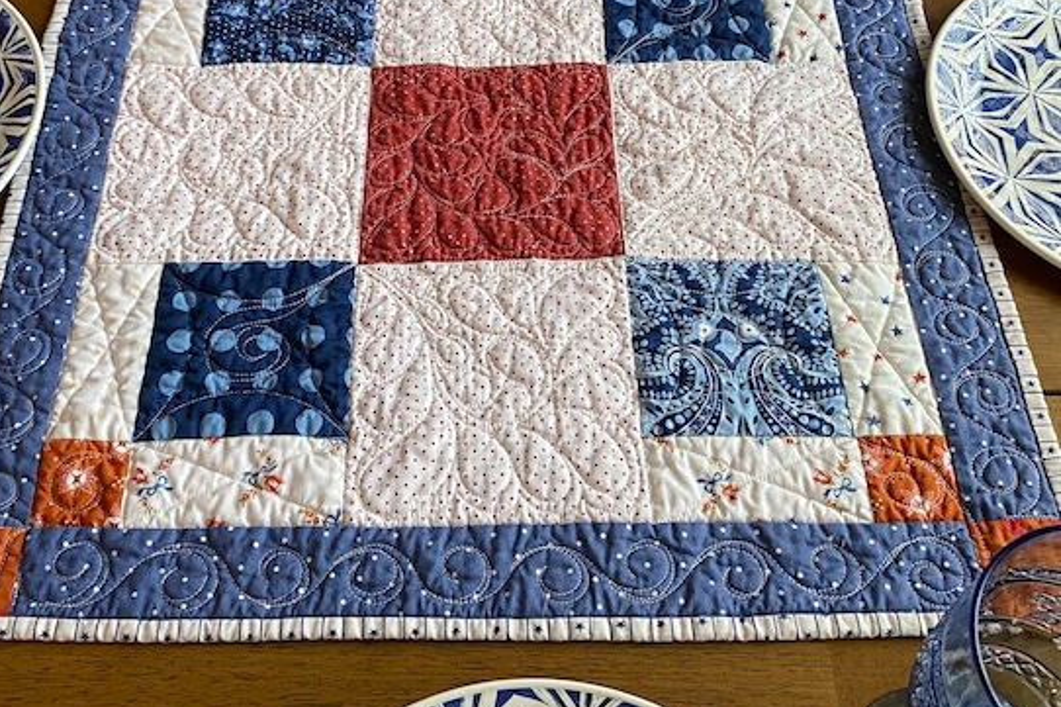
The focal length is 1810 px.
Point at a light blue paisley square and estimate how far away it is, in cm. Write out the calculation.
Location: (735, 349)
Endpoints: (629, 302), (844, 394)
Apparent size = √((844 - 629)² + (394 - 302)²) = 234 px
Actual size ≈ 12.9 cm
Distance from the camera = focal length × actual size / apparent size = 1810 × 12.9 / 234 = 99.8 cm
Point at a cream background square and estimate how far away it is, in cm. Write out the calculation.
Location: (494, 394)
Endpoints: (353, 398), (635, 390)
Apparent size = √((635 - 353)² + (398 - 390)²) = 282 px
Actual size ≈ 15.3 cm
Distance from the camera = focal length × actual size / apparent size = 1810 × 15.3 / 282 = 98.2 cm
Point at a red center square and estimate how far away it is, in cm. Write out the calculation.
Location: (490, 165)
Endpoints: (367, 169), (613, 161)
Apparent size = √((613 - 367)² + (169 - 161)²) = 246 px
Actual size ≈ 14.7 cm
Distance from the camera = focal length × actual size / apparent size = 1810 × 14.7 / 246 = 108.2 cm
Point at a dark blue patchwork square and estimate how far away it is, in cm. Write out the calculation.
Location: (249, 351)
Endpoints: (139, 390), (351, 316)
Apparent size = √((351 - 139)² + (390 - 316)²) = 225 px
Actual size ≈ 12.4 cm
Distance from the camera = focal length × actual size / apparent size = 1810 × 12.4 / 225 = 99.8 cm
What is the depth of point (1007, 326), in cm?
101.6
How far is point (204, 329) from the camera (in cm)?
101.0
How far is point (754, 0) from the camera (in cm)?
115.5
